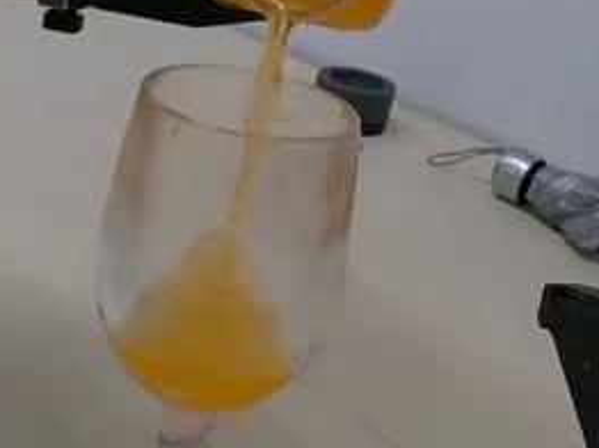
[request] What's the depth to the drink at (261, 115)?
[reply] That's 23.3 centimetres.
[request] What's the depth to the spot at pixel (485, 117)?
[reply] That's 77.9 centimetres.
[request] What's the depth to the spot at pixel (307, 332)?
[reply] That's 25.0 centimetres.
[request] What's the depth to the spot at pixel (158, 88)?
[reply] That's 23.4 centimetres.
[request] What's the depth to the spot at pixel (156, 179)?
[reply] That's 22.8 centimetres.
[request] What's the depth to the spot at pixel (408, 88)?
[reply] That's 81.4 centimetres.
